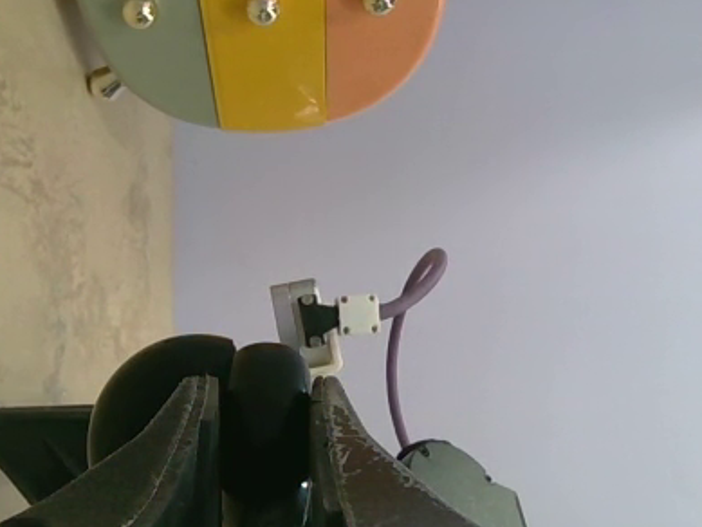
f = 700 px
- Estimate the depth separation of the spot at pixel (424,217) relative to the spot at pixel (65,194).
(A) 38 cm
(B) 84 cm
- (A) 38 cm
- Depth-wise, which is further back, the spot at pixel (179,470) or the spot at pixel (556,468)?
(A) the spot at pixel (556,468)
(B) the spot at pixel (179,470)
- (A) the spot at pixel (556,468)
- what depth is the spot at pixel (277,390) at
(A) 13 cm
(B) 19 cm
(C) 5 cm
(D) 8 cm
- (A) 13 cm
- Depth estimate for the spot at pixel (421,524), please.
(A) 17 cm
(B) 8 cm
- (B) 8 cm
